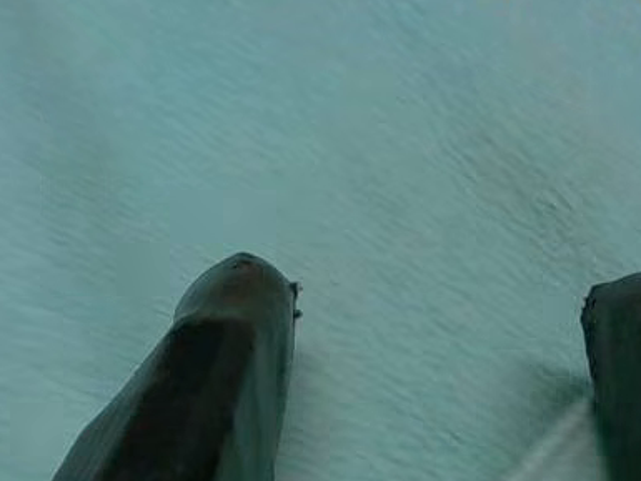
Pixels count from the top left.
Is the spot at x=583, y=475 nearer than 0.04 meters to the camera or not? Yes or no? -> no
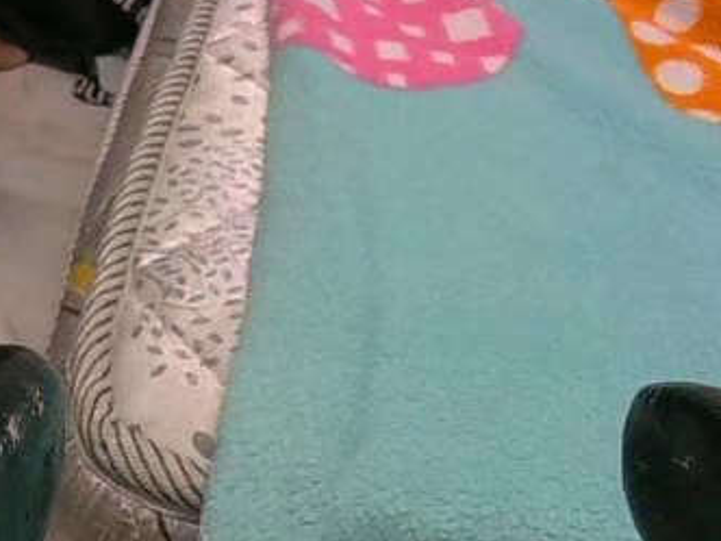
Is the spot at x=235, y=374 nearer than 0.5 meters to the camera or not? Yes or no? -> yes
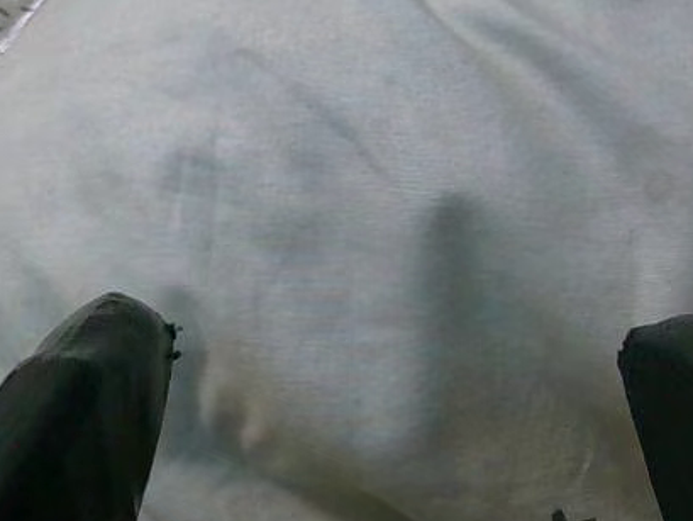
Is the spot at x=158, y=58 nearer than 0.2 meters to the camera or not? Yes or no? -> yes
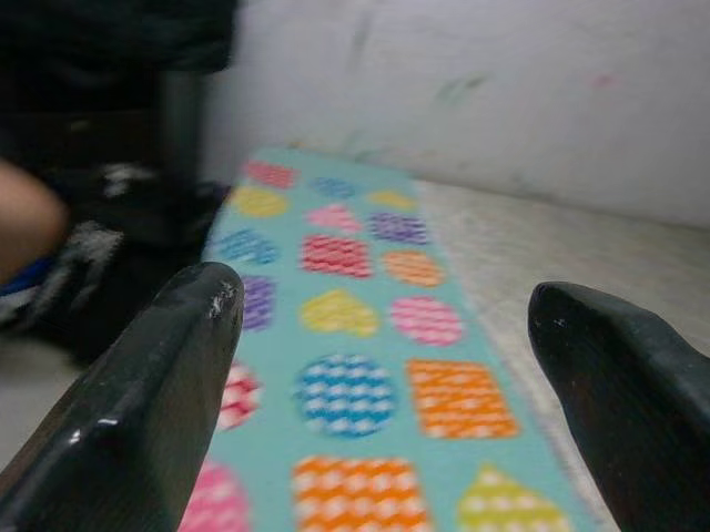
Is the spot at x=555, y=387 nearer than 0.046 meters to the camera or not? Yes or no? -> no
